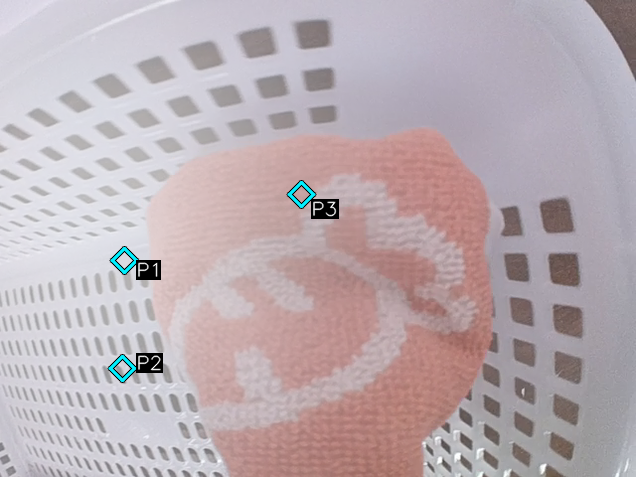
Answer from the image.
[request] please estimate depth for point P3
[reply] Approx. 2.4 in.
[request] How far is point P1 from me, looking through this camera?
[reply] Approx. 5.7 in.
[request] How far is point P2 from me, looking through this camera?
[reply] Approx. 5.9 in.
